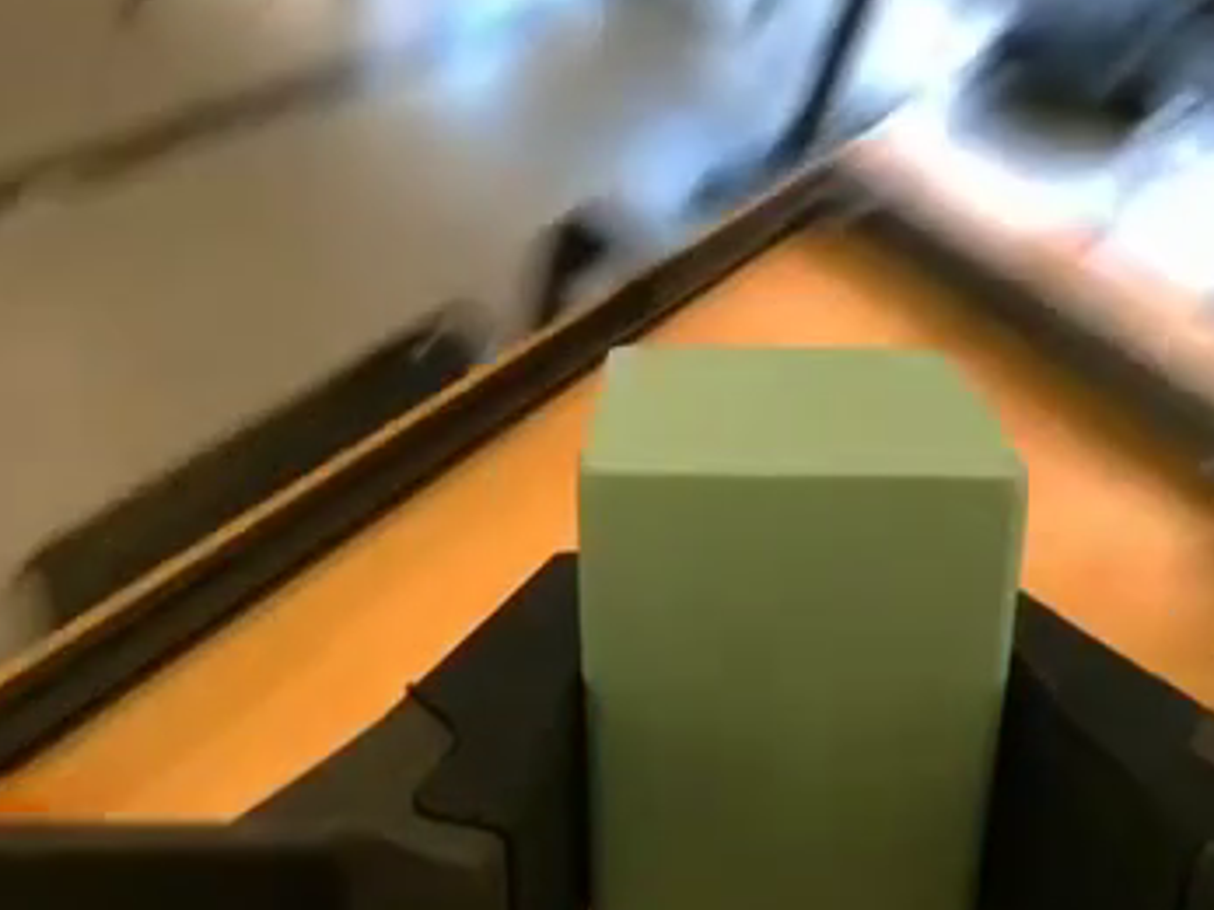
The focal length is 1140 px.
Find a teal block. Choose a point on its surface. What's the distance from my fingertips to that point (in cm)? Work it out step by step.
Where the fingertips would meet: pixel (779, 614), depth: about 11.0 cm
Teal block: pixel (799, 474), depth: about 7.4 cm
Ahead = object depth - fingertip depth = 7.4 - 11.0 = -3.6 cm
Right of the fingertips: about -0.2 cm
Down from the fingertips: about -1.5 cm
Total distance = sqrt(ahead^2 + right^2 + down^2) = sqrt((-3.6)^2 + (-0.2)^2 + (-1.5)^2) = 3.9 cm
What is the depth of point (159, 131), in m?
2.065
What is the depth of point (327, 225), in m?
2.002
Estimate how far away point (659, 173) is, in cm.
239.1
